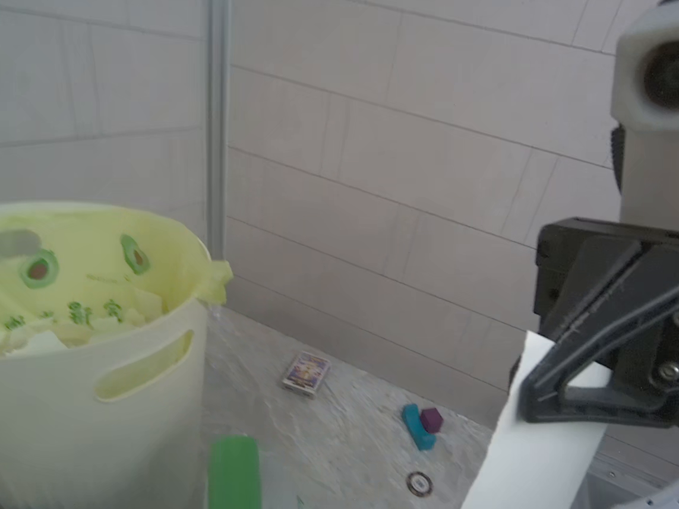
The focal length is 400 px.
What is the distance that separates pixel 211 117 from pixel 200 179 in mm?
107

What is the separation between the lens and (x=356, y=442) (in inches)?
23.44

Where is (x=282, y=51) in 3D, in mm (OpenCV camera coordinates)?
(-92, -307, 705)

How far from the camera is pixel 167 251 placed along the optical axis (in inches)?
18.30

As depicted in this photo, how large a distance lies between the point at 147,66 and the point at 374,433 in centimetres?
62.6

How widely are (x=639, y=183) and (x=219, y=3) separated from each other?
71.6cm

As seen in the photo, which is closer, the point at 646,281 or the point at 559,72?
the point at 646,281

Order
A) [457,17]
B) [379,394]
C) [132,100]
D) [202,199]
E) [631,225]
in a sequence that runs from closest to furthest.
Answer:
[631,225], [457,17], [132,100], [379,394], [202,199]

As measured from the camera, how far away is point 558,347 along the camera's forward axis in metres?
0.14

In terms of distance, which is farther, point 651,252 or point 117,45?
point 117,45

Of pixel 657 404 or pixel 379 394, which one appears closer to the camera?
pixel 657 404

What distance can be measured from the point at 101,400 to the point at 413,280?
529mm

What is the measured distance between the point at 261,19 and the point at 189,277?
469 mm

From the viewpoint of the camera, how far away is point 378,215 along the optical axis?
714 millimetres

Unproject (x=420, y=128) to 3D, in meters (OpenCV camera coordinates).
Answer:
(0.129, -0.180, 0.641)

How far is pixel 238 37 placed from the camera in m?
0.73

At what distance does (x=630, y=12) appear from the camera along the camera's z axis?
0.49 meters

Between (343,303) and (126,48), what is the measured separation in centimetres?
50.7

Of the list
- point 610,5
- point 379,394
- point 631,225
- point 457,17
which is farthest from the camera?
point 379,394

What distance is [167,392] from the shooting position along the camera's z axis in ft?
1.13

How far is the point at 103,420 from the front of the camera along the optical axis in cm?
30.2

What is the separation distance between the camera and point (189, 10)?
0.68 metres

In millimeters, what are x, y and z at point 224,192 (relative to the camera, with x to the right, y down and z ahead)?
(-228, -111, 833)
